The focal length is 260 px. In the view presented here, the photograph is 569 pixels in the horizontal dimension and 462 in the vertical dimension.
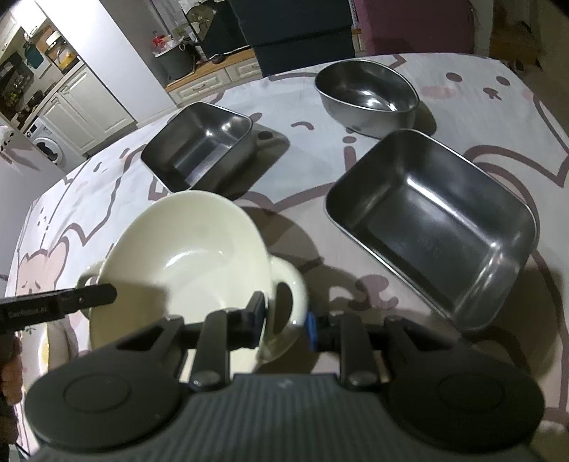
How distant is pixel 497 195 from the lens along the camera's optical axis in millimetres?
142

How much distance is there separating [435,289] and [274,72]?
3.262 ft

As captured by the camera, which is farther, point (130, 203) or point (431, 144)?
point (130, 203)

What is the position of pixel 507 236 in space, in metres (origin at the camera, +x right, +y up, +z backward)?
(0.174, 0.003, -0.151)

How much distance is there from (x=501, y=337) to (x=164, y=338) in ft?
0.665

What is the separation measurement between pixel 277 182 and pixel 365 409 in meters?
0.229

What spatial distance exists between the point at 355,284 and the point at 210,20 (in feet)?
6.365

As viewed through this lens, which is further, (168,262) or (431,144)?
(168,262)

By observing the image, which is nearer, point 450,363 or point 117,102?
point 450,363

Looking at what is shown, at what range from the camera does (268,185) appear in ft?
0.836

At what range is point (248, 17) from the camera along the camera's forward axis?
639mm

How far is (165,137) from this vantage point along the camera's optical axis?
286 millimetres

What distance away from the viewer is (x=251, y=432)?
4.0 centimetres

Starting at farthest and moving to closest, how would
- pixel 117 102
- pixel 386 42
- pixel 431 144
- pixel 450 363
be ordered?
pixel 117 102 → pixel 386 42 → pixel 431 144 → pixel 450 363

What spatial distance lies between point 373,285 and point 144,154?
284 mm

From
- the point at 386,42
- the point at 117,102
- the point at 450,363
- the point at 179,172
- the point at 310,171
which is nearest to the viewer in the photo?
the point at 450,363

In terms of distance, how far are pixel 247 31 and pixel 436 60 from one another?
2.329 feet

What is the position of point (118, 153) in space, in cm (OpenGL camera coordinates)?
(-31.1, 16.3, -40.6)

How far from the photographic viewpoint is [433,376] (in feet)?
0.172

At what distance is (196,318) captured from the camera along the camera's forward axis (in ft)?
0.608

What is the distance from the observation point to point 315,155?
0.845 feet

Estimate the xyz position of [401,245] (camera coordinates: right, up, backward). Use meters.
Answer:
(0.087, -0.003, -0.184)

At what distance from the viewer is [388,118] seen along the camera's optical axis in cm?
19.8
